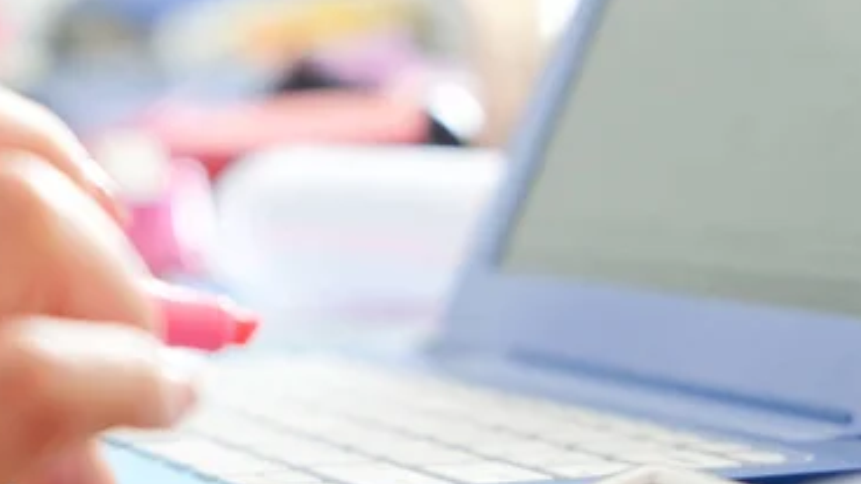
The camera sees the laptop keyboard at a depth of 61.5 centimeters.
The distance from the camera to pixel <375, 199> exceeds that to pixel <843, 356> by 35.7 centimeters.
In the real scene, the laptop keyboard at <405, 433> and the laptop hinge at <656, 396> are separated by 8.7 centimeters, point to point.
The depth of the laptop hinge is 67.5 centimeters.
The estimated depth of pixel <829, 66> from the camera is 66.8 centimeters.
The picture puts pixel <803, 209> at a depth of 65.9 centimeters.
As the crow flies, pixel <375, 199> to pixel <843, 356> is 37.7 centimeters.
